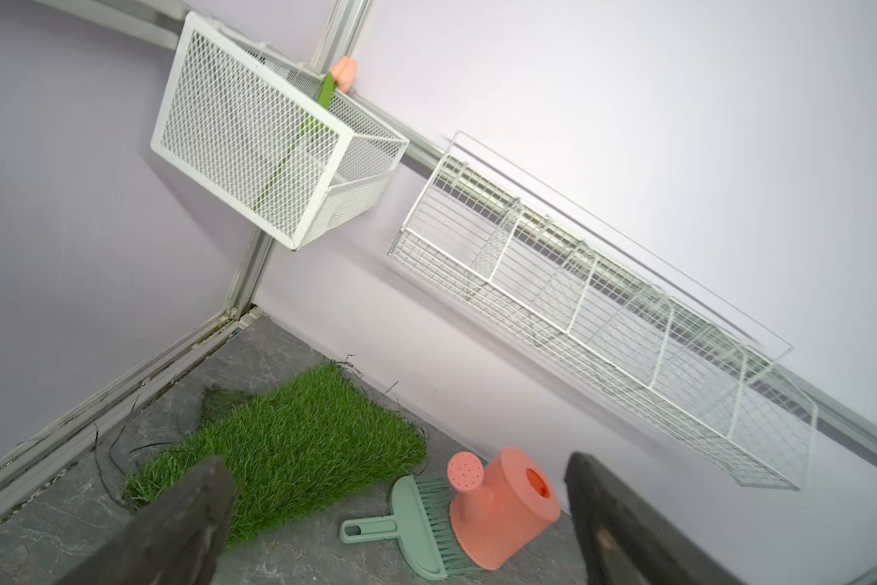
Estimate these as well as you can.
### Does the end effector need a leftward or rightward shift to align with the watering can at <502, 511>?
Right.

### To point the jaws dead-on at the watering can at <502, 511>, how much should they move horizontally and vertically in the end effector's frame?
Right: 0.142 meters, down: 0.357 meters.

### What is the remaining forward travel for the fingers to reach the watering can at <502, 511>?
0.208 meters.

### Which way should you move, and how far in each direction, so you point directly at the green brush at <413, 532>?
Right: 0.030 meters, down: 0.388 meters.

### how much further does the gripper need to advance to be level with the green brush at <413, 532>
0.201 meters.

